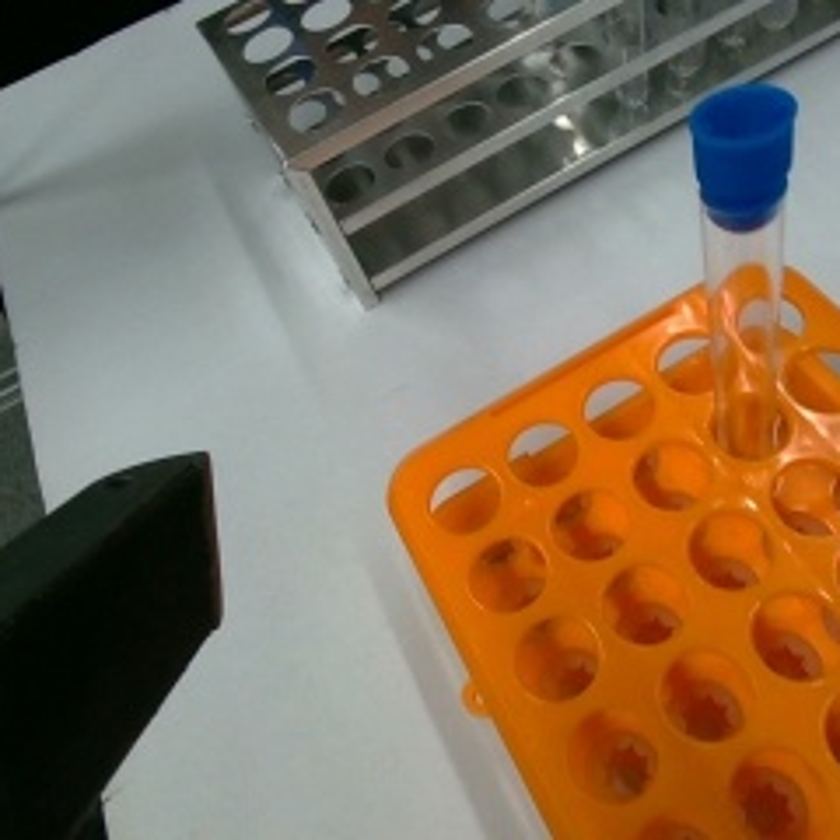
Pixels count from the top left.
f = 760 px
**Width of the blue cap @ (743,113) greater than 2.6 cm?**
no

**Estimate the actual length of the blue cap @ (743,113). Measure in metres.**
approx. 0.022 m

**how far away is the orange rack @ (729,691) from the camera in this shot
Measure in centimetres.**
approx. 15.6 cm

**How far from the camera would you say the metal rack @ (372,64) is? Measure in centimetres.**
approx. 24.8 cm

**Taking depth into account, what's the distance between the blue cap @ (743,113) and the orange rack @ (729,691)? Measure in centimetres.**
approx. 11.1 cm

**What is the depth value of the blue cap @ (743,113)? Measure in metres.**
approx. 0.120 m

